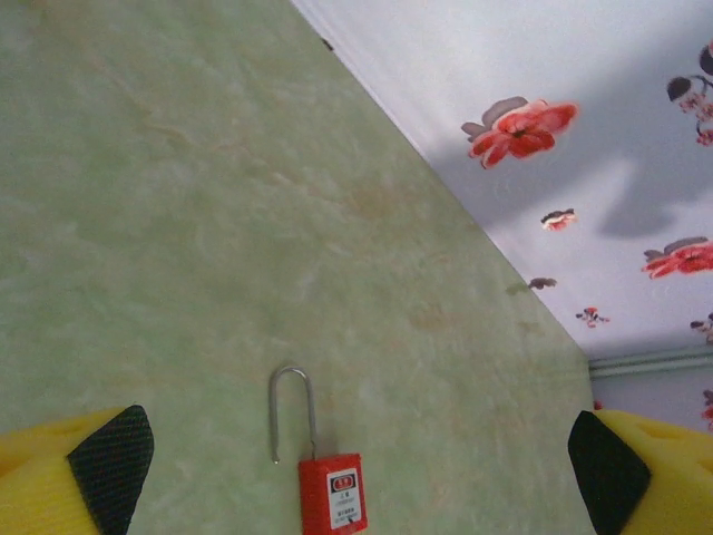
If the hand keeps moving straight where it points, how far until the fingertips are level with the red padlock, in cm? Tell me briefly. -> Roughly 10.0 centimeters.
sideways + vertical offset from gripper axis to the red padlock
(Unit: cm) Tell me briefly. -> Jog 1.9 centimeters left and 17.0 centimeters down.
